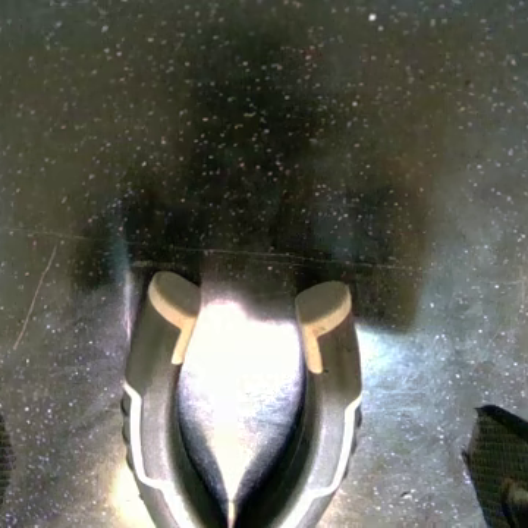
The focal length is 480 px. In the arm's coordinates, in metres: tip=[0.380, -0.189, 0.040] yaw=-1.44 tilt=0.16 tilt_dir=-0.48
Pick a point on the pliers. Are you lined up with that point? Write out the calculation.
Pliers: at (288, 503)
Where the gripper would land: (225, 370)
Error right in the picture ≈ 0.016 m
Error up in the picture ≈ -0.031 m
Picture right, in the arm's axes = (cos(yaw), sin(yaw)) = (cos(-1.44), sin(-1.44)) = (0.130, -0.991)
Picture up, in the arm's axes = (-sin(yaw), cos(yaw)) = (0.991, 0.130)
Move = error right × picture right + error up × picture up = 0.016 × (0.130, -0.991) + (-0.031) × (0.991, 0.130) = (-0.029, -0.020) m
Target = tip + move = (0.380, -0.189) + (-0.029, -0.020) = (0.351, -0.209) m
Length of the move = √((-0.029)² + (-0.020)²) = 0.035 m
Lined up (within 0.02 m)? 0.035 ≥ 0.02, so no
